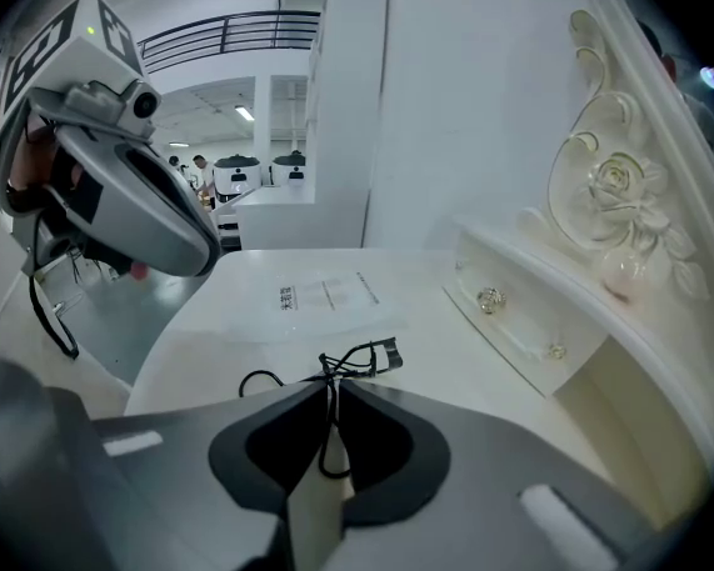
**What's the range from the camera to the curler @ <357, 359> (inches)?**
5.2 inches.

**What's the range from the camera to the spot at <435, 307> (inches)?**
7.9 inches.

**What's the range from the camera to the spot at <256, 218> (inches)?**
28.6 inches.

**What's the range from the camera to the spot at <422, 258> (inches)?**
12.6 inches.

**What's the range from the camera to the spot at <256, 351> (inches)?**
4.9 inches.

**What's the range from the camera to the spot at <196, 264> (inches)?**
2.9 inches.

